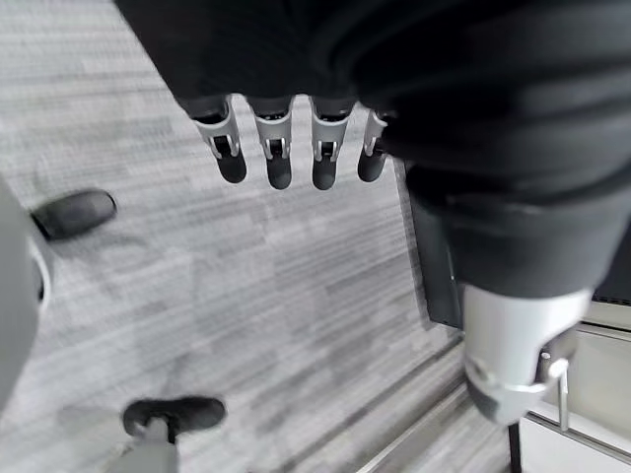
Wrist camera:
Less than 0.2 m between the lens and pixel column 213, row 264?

no

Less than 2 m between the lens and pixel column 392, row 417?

yes

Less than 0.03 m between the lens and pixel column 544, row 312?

no

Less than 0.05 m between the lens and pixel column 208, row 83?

no

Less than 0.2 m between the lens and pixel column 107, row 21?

no

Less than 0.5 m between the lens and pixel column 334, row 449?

no

